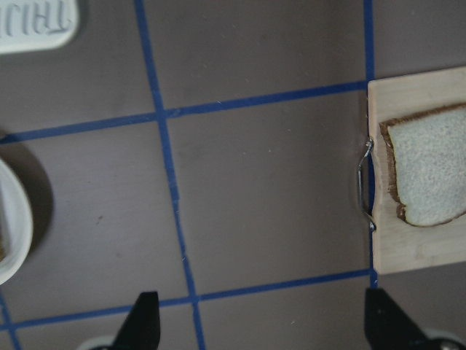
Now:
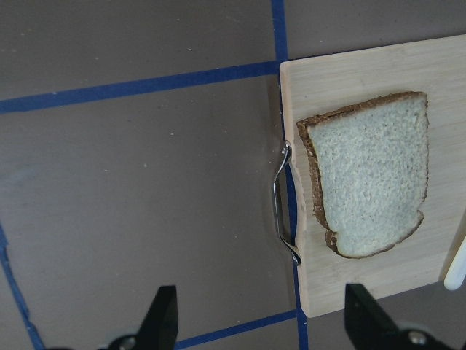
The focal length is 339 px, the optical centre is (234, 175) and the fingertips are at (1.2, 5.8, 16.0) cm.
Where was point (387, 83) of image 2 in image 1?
[450, 96]
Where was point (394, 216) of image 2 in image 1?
[452, 196]
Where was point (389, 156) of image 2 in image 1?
[449, 150]
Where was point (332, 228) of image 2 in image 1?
[402, 201]
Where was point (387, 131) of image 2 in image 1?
[448, 131]
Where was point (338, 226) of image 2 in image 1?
[407, 200]
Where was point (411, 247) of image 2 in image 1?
out of view
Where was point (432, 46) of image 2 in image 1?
out of view
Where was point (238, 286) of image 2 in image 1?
[327, 245]
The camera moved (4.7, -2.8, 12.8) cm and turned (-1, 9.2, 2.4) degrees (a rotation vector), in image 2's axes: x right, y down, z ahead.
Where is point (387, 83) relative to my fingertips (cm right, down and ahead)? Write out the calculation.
Match in image 1: (450, 96)
Lens distortion: small
With the camera's turn undone = (450, 96) rotated by (1, -9.2, -2.4) degrees = (378, 89)
Disparity in x = 378 - 387 = -9 px, too small to triangulate
Estimated depth: about 27.9 cm
Right of the camera = (x - centre x) * depth / focal length = (387 - 234) * 27.9 / 339 = 12.6 cm
Down from the camera = (y - centre y) * depth / focal length = (83 - 175) * 27.9 / 339 = -7.6 cm
Offset = (right, down, depth) - fingertips = (12.6, -7.6, 27.9) - (1.2, 5.8, 16.0) = (11.4, -13.4, 11.9) cm
Would closing now pinch that exact spot? no
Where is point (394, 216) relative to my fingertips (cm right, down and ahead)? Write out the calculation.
Match in image 1: (452, 196)
Lens distortion: small
With the camera's turn undone = (452, 196) rotated by (1, -9.2, -2.4) degrees = (382, 181)
Disparity in y = 181 - 216 = -35 px
Pixels from centre = 181 - 175 = 6 px
Depth = (focal length * move down - pixels from centre * move ahead) / disparity = (339 * (-2.8) - 6 * 12.8) / (-35) = (-949.2 - 76.8) / (-35) = -1026 / (-35) = 29.3 cm
Right of the camera = (x - centre x) * depth / focal length = (394 - 234) * 29.3 / 339 = 13.8 cm
Down from the camera = (y - centre y) * depth / focal length = (216 - 175) * 29.3 / 339 = 3.5 cm
Offset = (right, down, depth) - fingertips = (13.8, 3.5, 29.3) - (1.2, 5.8, 16.0) = (12.6, -2.3, 13.3) cm
Would closing now pinch that exact spot? no
